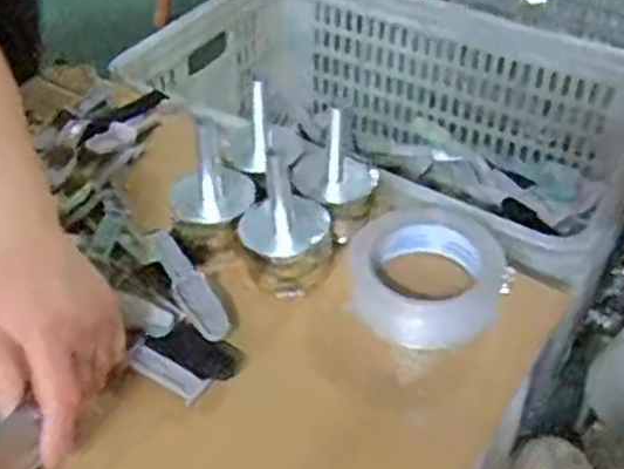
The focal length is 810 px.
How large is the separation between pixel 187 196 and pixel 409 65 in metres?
0.53

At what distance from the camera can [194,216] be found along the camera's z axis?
59.1cm

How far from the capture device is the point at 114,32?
2.53 metres

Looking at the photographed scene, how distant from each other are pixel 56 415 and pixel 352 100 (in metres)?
0.77

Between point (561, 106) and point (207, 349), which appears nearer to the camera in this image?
point (207, 349)

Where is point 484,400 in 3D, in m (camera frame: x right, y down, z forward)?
(0.120, 0.115, 0.564)

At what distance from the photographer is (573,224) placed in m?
0.91

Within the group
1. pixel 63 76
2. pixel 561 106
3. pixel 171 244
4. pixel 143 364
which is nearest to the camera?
pixel 143 364

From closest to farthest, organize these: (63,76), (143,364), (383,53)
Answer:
(143,364) < (63,76) < (383,53)

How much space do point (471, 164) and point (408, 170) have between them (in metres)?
0.09

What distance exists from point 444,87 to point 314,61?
0.20 m

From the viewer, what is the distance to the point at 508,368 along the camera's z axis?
57.5 centimetres

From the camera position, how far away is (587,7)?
1128 mm

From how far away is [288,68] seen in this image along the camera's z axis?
3.741 ft

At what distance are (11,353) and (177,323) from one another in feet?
0.42

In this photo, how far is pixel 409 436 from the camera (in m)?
0.54

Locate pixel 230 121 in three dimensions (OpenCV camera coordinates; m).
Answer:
(-0.079, -0.109, 0.780)

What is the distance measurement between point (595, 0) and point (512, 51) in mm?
254

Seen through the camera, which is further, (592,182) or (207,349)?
(592,182)

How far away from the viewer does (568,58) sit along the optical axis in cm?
91.2

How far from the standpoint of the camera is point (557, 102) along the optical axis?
95.8 cm

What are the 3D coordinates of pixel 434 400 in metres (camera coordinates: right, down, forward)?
(0.084, 0.113, 0.554)

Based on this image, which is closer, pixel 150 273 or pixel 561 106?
pixel 150 273
